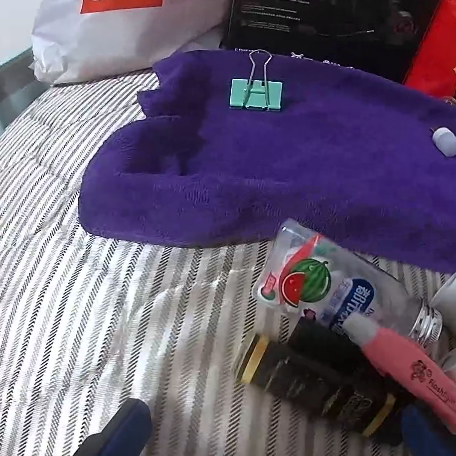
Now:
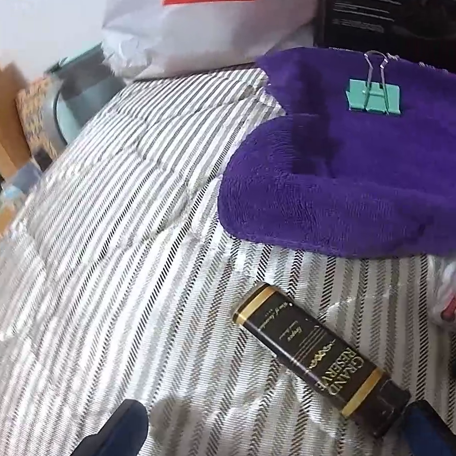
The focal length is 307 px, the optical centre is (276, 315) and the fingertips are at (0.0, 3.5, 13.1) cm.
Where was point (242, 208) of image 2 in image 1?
[94, 206]
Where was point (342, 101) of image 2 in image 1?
[224, 100]
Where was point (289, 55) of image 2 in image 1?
[182, 58]
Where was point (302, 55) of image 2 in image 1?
[196, 57]
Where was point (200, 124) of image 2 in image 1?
[91, 129]
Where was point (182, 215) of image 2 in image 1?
[56, 216]
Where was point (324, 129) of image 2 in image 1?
[195, 128]
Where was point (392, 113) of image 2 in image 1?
[272, 109]
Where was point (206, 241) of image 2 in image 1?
[69, 239]
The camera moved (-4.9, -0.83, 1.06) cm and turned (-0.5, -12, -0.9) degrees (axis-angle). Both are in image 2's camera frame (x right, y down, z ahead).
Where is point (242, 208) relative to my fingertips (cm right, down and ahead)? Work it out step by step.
In image 1: (94, 206)
Lens distortion: too large to triangulate
Estimated depth ≈ 13.7 cm
Right of the camera ≈ -1.6 cm
Down from the camera ≈ -5.0 cm
From the fingertips = (right, down, depth) − fingertips = (-1.6, -5.0, 13.7) − (0.0, 3.5, 13.1) = (-1.6, -8.5, 0.6) cm
Would closing now pinch that exact spot? no
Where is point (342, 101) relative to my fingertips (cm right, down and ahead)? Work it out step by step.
In image 1: (224, 100)
Lens distortion: too large to triangulate
Estimated depth ≈ 19.7 cm
Right of the camera ≈ 5.3 cm
Down from the camera ≈ -17.0 cm
From the fingertips = (right, down, depth) − fingertips = (5.3, -17.0, 19.7) − (0.0, 3.5, 13.1) = (5.3, -20.5, 6.6) cm
Would closing now pinch that exact spot? no
